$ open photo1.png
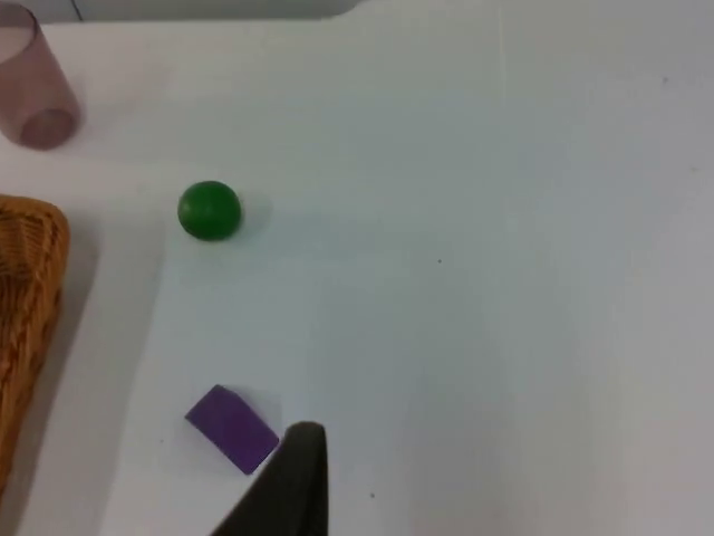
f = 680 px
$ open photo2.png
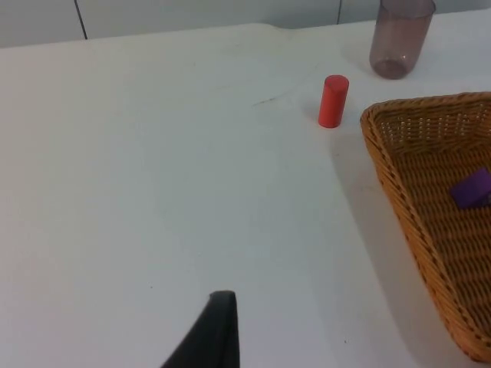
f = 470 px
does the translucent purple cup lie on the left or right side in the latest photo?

right

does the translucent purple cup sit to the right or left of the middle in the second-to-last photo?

left

